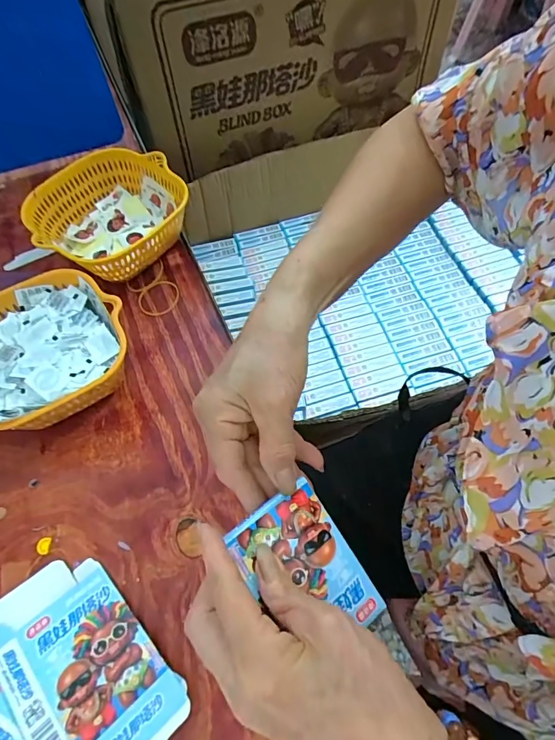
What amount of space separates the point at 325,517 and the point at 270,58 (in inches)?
26.67

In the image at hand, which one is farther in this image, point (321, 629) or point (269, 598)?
point (269, 598)

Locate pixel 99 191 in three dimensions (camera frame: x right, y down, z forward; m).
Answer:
(-0.207, -0.207, 0.489)

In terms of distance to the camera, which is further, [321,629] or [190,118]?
[190,118]

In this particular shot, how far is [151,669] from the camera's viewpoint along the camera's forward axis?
0.28 metres

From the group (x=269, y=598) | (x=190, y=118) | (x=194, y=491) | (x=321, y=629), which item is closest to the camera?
(x=321, y=629)

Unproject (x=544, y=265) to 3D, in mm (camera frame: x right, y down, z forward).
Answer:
(134, -52, 212)

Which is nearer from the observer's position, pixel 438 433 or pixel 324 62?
pixel 438 433

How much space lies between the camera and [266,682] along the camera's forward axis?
18.0cm

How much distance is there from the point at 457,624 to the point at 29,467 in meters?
0.38

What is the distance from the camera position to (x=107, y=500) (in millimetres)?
353

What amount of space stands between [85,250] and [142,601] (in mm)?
359

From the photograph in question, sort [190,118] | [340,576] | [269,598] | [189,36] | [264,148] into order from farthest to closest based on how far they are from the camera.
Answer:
[264,148], [190,118], [189,36], [340,576], [269,598]

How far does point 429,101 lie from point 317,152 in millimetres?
514

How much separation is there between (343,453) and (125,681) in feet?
1.02

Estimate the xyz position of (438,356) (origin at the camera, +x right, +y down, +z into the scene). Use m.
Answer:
(0.257, -0.021, 0.672)

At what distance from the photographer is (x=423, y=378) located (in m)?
0.66

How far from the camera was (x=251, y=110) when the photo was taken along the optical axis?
684 millimetres

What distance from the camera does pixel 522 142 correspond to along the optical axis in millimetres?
244

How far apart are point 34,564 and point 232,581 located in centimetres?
20.9

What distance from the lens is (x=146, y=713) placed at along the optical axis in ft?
0.88

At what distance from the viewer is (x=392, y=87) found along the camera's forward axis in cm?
75.9

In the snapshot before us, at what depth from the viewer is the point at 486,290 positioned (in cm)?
72.9
